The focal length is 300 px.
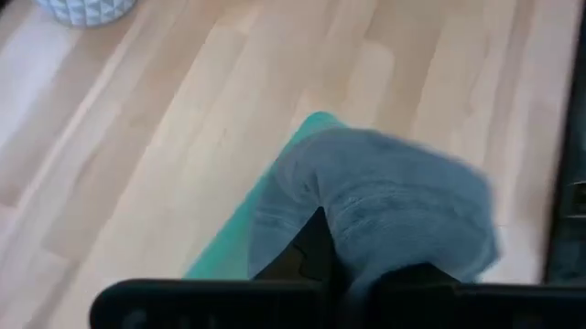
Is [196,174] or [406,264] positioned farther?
[196,174]

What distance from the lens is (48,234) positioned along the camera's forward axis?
0.301 meters

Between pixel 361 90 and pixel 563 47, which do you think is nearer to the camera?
pixel 361 90

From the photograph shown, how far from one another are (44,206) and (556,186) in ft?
1.961

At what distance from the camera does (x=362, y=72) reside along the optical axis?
0.384 metres

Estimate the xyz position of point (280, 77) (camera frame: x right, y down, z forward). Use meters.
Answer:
(-0.019, -0.113, 0.370)

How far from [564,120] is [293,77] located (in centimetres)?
37.9

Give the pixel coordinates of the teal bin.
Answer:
[233,238]

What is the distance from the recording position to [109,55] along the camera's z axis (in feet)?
1.159

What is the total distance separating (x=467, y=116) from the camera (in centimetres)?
38.8

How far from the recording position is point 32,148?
31.9cm

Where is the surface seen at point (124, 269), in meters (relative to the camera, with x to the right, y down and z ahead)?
(-0.173, 0.103, 0.297)

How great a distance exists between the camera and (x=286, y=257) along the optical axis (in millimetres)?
65

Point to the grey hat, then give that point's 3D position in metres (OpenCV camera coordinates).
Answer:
(367, 247), at (0.017, 0.019, 0.071)

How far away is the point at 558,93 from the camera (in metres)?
0.415

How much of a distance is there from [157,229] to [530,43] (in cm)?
56.3

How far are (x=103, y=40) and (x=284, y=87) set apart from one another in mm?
227

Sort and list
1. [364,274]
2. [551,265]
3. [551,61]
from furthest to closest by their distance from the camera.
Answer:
[551,61] > [551,265] > [364,274]

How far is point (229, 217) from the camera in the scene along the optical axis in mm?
319
